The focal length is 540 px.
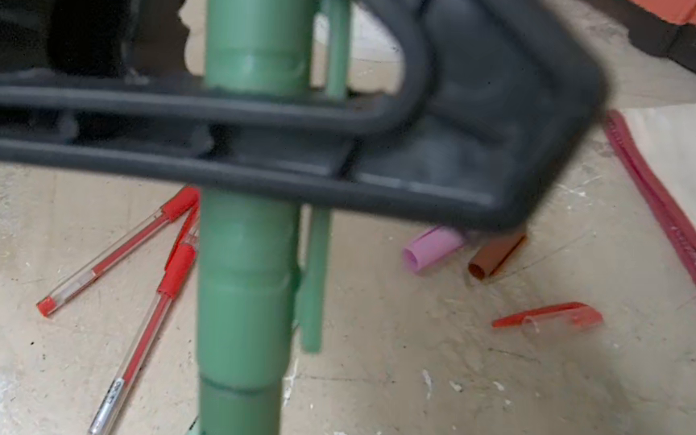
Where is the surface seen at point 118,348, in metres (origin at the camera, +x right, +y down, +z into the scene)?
(-0.116, 0.062, 0.254)

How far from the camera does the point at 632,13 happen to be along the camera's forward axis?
1.424ft

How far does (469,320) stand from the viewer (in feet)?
0.973

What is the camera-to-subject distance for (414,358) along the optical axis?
0.279 metres

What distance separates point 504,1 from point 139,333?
253mm

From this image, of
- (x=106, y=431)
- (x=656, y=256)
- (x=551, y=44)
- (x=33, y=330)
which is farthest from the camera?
(x=656, y=256)

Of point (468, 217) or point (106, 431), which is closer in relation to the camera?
point (468, 217)

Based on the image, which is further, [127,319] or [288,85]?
[127,319]

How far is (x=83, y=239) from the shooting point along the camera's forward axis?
0.936 ft

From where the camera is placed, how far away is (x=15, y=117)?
0.182 feet

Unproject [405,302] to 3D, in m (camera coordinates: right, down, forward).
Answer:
(0.026, 0.041, 0.296)

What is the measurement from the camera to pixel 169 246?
0.958ft

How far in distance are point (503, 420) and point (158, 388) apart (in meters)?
0.158

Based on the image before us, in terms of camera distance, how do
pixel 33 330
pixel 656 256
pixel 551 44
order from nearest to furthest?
pixel 551 44
pixel 33 330
pixel 656 256

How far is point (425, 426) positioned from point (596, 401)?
80 mm

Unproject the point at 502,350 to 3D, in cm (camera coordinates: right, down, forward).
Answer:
(6.9, 6.0, 29.0)

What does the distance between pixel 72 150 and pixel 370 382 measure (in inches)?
9.12

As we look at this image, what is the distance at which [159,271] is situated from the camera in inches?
11.12

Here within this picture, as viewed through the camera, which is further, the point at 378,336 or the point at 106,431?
the point at 378,336

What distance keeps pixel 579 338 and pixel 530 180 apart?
27.3cm

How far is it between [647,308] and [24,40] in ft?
1.056

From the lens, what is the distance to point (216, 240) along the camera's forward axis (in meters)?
0.063

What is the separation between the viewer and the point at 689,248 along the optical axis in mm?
337
